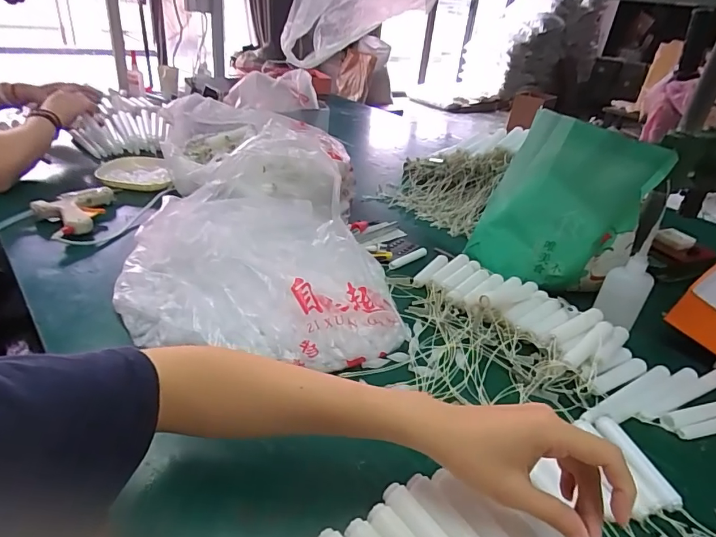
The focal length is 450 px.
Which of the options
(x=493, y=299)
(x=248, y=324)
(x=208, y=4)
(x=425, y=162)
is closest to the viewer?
(x=248, y=324)

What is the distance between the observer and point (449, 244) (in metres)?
0.78

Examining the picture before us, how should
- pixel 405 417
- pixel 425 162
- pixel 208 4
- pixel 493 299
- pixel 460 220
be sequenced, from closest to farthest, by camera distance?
pixel 405 417
pixel 493 299
pixel 460 220
pixel 425 162
pixel 208 4

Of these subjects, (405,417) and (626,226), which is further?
(626,226)

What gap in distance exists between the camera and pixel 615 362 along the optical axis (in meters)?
0.51

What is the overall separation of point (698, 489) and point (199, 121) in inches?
33.79

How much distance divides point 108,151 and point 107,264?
1.675 feet

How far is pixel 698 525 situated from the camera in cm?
36.1

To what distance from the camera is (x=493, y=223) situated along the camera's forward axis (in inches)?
26.18

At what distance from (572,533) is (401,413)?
125 millimetres

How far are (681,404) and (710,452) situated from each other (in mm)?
56

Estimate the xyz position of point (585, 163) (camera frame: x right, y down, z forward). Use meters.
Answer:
(0.266, -0.123, 0.528)

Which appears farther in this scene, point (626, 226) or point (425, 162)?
point (425, 162)

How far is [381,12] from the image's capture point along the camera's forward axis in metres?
0.58

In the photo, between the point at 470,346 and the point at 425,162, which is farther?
the point at 425,162

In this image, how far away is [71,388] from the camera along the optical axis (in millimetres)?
261

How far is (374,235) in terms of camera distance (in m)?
0.79

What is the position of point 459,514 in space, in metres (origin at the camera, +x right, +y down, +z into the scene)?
(0.074, 0.179, 0.330)

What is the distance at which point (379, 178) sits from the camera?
1.09 m

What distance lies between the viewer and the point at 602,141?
506 millimetres

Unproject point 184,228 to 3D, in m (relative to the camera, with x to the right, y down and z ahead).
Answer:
(-0.212, -0.049, 0.552)

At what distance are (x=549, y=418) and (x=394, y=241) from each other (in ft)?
1.68

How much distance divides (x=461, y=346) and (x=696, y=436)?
0.24m
